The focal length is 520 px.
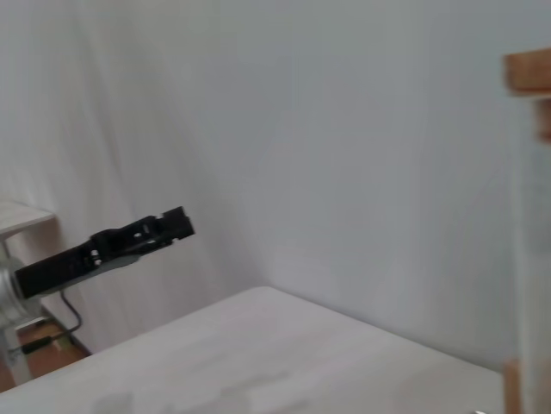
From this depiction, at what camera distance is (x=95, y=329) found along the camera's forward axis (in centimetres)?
182.0

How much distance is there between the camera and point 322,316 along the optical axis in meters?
0.783

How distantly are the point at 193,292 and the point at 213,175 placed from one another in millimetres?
325

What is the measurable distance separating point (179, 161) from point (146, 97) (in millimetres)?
151

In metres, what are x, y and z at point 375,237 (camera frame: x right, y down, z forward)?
(0.123, 0.038, 0.676)

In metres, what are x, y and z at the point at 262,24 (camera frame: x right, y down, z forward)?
(-0.027, -0.255, 0.728)

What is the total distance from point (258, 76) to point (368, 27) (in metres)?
0.217

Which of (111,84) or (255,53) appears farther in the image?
(111,84)

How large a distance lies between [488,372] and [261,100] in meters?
0.471

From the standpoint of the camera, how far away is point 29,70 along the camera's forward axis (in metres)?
1.546

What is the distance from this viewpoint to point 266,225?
2.828ft

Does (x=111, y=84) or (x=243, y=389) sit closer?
(x=243, y=389)

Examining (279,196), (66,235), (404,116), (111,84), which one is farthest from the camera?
(66,235)

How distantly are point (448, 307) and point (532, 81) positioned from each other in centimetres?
47.3

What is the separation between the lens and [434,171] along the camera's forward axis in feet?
1.896

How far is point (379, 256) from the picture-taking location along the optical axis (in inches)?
26.87

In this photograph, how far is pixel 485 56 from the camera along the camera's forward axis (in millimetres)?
496

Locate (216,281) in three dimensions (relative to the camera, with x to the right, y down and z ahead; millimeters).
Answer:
(-131, 147, 1050)

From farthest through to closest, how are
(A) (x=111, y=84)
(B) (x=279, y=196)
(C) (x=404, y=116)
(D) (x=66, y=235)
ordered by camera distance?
(D) (x=66, y=235) → (A) (x=111, y=84) → (B) (x=279, y=196) → (C) (x=404, y=116)

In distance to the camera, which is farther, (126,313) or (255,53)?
(126,313)

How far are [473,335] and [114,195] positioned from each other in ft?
3.259

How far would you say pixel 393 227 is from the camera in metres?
0.647

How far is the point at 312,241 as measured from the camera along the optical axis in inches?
30.73
